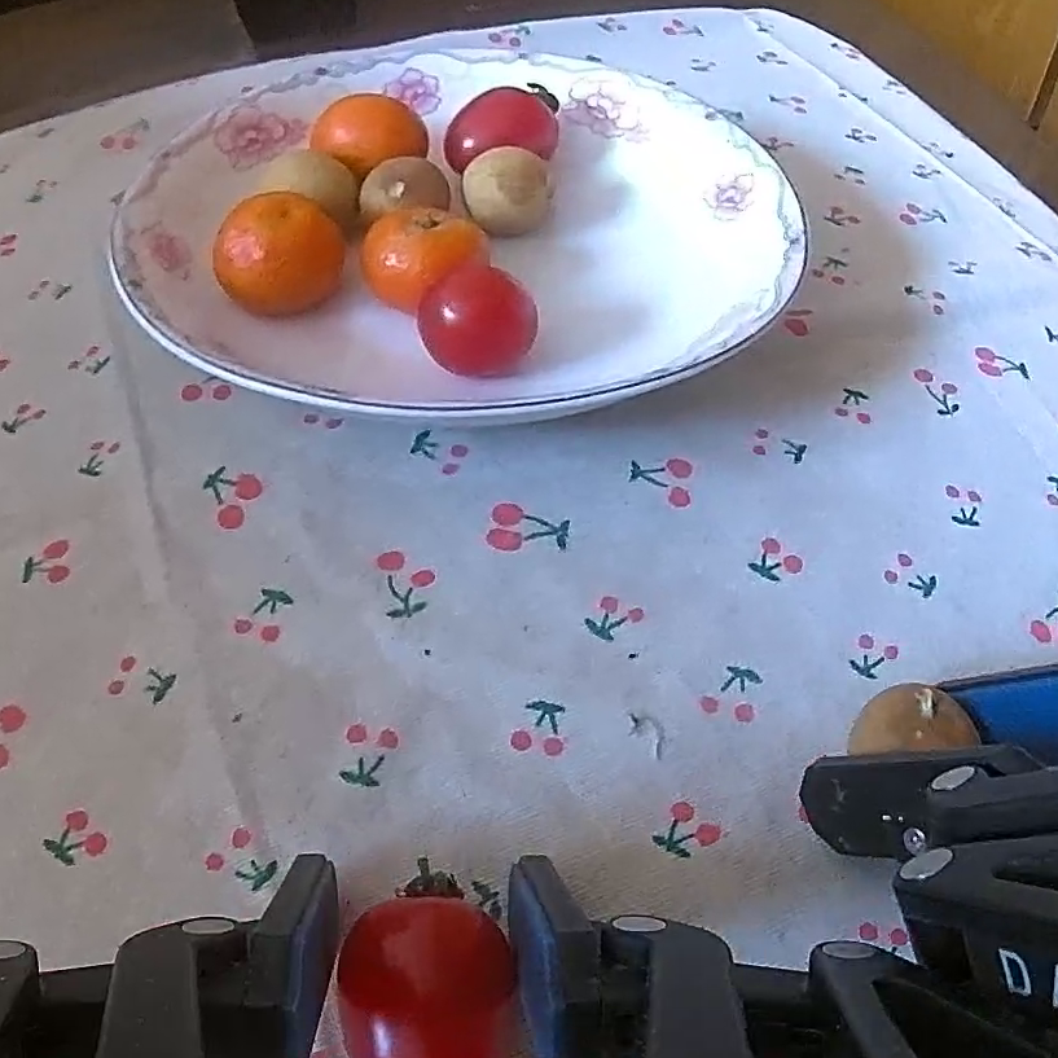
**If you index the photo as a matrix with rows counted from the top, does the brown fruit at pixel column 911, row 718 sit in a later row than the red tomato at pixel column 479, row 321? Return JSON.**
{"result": "yes"}

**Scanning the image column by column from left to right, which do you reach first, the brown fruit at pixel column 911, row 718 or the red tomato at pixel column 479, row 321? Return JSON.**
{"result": "the red tomato"}

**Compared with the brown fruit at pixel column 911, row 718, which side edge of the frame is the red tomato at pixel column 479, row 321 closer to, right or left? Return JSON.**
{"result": "left"}

